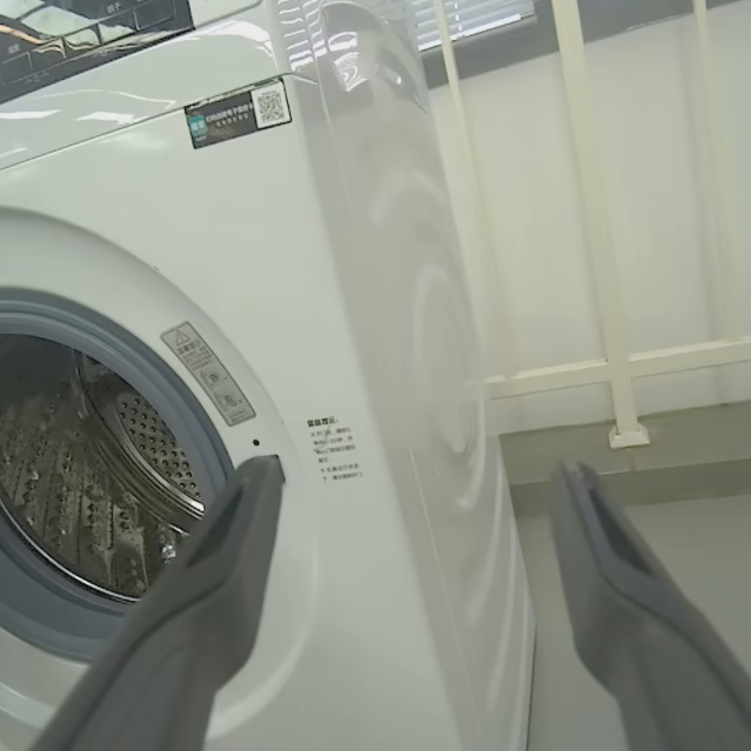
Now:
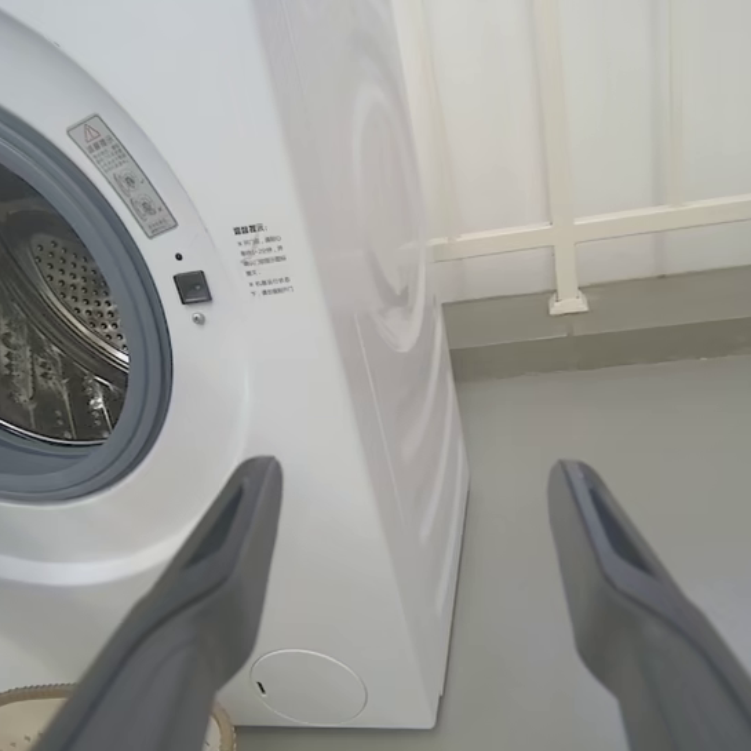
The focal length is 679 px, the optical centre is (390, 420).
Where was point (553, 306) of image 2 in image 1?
[613, 439]
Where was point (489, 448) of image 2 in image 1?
[555, 588]
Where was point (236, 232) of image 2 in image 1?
[309, 424]
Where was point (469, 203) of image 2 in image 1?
[524, 340]
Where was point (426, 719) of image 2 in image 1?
out of view
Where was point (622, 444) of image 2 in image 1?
[694, 585]
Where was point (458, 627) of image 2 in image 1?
out of view
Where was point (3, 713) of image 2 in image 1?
out of view
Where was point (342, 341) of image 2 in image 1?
[407, 518]
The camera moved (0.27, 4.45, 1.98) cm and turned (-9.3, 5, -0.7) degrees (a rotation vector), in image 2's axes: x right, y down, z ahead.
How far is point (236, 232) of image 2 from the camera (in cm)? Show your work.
Same point in image 1: (309, 424)
Lens distortion: small
Without the rotation = (309, 424) rotated by (9.3, -5, 0.7) degrees = (247, 311)
Disparity in y = 311 - 232 = 79 px
Pixels from centre = 311 - 420 = -109 px
Depth = (focal length * move down - pixels from centre * move ahead) / disparity = (679 * 4.45 - (-109) * 1.98) / 79 = (3021.55 - (-215.82)) / 79 = 3237.37 / 79 = 41.0 cm
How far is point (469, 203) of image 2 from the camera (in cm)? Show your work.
Same point in image 1: (524, 340)
Lens distortion: small
Without the rotation = (524, 340) rotated by (9.3, -5, 0.7) degrees = (468, 228)
Disparity in y = 228 - 203 = 25 px
Pixels from centre = 228 - 420 = -192 px
Depth = (focal length * move down - pixels from centre * move ahead) / disparity = (679 * 4.45 - (-192) * 1.98) / 25 = (3021.55 - (-380.16)) / 25 = 3401.71 / 25 = 136.1 cm
